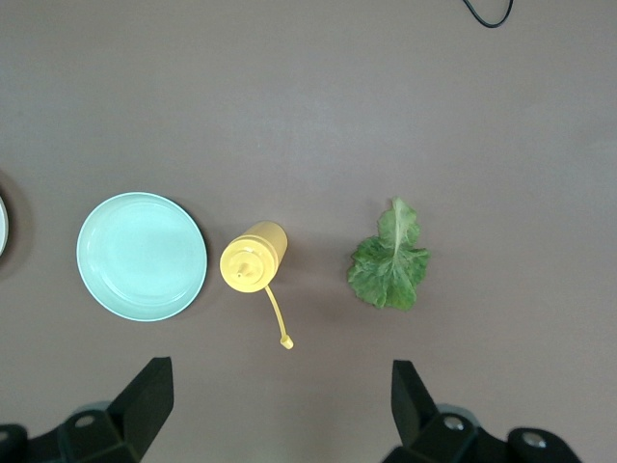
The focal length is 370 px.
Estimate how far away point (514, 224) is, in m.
0.56
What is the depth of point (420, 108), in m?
0.54
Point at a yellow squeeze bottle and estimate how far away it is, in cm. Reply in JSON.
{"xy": [252, 259], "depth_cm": 40.4}
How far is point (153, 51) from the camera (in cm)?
54.0
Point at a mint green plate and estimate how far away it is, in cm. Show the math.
Location: (142, 262)
Edges: (77, 256), (205, 256)
Span in the image = 205 − 77 = 128 px
Actual span ≈ 19.4 cm
Depth = focal length × actual span / span in the image = 370 × 19.4 / 128 = 56.1 cm
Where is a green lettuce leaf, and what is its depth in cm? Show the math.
Location: (384, 275)
Edges: (366, 301), (419, 230)
Span in the image = √((419 − 366)² + (301 − 230)²) = 89 px
Actual span ≈ 13.7 cm
Depth = focal length × actual span / span in the image = 370 × 13.7 / 89 = 57.0 cm
